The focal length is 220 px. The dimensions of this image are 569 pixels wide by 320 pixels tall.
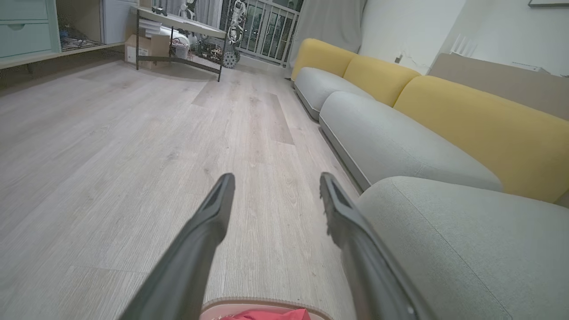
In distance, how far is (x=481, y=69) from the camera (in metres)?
1.540

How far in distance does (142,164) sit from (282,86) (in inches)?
93.03

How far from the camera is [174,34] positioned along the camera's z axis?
257.4 cm

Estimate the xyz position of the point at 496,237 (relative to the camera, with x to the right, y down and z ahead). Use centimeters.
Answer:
(46.1, 18.5, 44.5)

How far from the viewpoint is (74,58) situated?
65.05 inches

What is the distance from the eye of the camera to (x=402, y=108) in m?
1.824

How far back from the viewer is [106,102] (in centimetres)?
121.0

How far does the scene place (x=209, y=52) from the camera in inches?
121.39

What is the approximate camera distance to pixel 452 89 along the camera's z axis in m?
1.425

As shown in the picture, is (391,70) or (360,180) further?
(391,70)

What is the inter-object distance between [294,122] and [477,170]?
121.7 cm

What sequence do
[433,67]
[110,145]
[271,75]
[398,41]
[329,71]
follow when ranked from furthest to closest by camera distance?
[271,75]
[329,71]
[398,41]
[433,67]
[110,145]

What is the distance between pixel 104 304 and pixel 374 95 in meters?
2.333

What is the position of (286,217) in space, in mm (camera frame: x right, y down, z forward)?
(12, 253, 844)

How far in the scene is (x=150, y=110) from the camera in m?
1.280

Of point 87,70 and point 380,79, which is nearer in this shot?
point 87,70

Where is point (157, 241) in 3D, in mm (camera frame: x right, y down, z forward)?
(-357, 255, 612)

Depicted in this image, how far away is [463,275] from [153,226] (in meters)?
0.771

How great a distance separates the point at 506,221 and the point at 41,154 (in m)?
1.477

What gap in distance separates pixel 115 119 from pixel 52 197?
0.580 metres

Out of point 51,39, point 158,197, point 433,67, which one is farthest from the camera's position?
point 433,67

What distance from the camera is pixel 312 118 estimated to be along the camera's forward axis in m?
2.081
